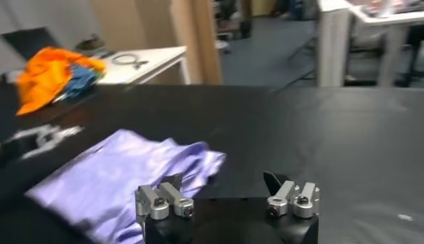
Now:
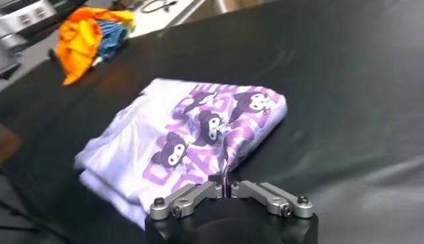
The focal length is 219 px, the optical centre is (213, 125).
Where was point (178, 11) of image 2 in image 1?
[146, 71]
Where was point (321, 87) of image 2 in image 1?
[238, 157]
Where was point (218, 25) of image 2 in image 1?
[178, 94]
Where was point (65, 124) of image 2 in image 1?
[12, 155]
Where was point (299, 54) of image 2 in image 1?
[230, 131]
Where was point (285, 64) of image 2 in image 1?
[220, 137]
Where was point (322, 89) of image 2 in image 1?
[238, 159]
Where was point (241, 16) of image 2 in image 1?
[197, 92]
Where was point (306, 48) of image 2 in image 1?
[235, 129]
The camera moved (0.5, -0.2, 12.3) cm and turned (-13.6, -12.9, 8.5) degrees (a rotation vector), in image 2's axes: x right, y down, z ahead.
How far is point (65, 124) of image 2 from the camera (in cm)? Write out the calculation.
In image 1: (12, 155)
Lens distortion: small
Corrected for the turn = (12, 155) rotated by (13.6, 12.9, -8.5) degrees = (92, 124)
Disparity in x = 92 - 65 = 27 px
Pixels from centre = 92 - 213 = -121 px
Depth = (focal length * move right - pixels from centre * move ahead) / disparity = (219 * 0.5 - (-121) * 12.3) / 27 = (109.5 - (-1488.3)) / 27 = 1597.8 / 27 = 59.2 cm
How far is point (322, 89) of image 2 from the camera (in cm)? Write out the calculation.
In image 1: (238, 159)
Lens distortion: small
Corrected for the turn = (238, 159) rotated by (13.6, 12.9, -8.5) degrees = (291, 99)
Disparity in x = 291 - 322 = -31 px
Pixels from centre = 291 - 213 = 78 px
Depth = (focal length * move right - pixels from centre * move ahead) / disparity = (219 * 0.5 - 78 * 12.3) / (-31) = (109.5 - 959.4) / (-31) = -849.9 / (-31) = 27.4 cm
